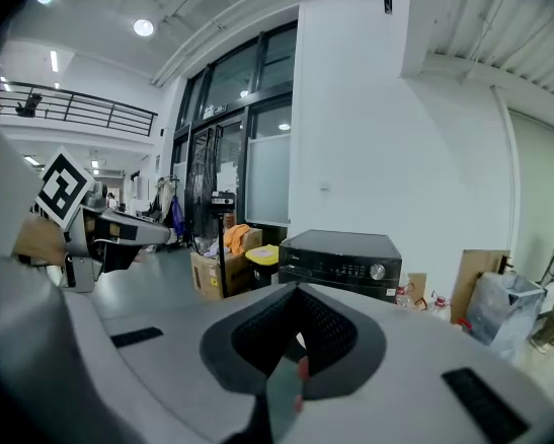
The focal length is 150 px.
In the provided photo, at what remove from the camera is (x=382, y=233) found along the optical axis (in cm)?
115.5

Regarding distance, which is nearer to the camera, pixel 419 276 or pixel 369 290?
pixel 369 290

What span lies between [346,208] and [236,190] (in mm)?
1741

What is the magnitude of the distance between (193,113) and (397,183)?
4280 mm

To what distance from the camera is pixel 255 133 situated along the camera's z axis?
2.25m

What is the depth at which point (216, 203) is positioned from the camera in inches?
42.67

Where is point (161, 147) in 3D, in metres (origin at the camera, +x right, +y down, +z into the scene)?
(-3.167, -1.906, 3.429)

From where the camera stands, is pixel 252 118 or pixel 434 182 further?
pixel 252 118

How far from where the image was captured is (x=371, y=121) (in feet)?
3.48

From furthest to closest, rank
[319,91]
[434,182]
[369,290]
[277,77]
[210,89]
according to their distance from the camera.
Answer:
[210,89], [277,77], [319,91], [434,182], [369,290]

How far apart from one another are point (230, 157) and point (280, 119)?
105.1 cm

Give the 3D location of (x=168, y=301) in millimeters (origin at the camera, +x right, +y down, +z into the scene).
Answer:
(-1203, 880, 1464)

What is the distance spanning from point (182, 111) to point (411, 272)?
5904 mm

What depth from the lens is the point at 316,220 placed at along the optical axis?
1.46 m

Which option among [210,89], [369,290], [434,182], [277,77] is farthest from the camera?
[210,89]

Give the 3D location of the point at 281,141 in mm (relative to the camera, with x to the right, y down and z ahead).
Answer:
(37, -1109, 1959)

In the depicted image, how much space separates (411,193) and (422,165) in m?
0.26

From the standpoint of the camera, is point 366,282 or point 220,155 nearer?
point 366,282

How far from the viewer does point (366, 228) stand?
4.023ft

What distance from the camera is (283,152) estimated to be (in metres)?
1.96

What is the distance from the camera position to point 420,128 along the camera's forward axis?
2.745 ft

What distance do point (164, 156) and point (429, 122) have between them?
5188mm

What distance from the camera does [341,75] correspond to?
1101 mm
